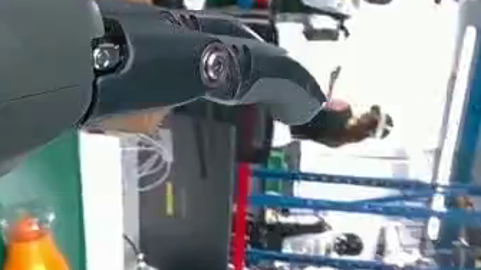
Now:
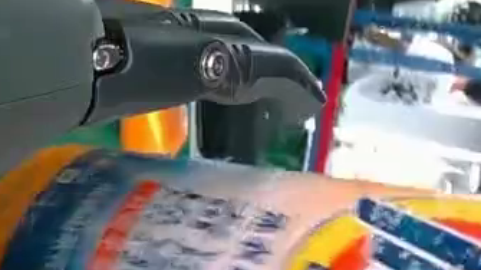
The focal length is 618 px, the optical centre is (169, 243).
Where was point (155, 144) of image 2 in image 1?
out of view
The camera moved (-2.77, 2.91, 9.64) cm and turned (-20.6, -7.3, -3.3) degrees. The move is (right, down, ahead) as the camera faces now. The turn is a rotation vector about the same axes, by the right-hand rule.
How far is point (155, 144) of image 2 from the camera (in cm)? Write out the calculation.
Same point in image 1: out of view, so can't triangulate
Estimated depth ≈ 66.2 cm
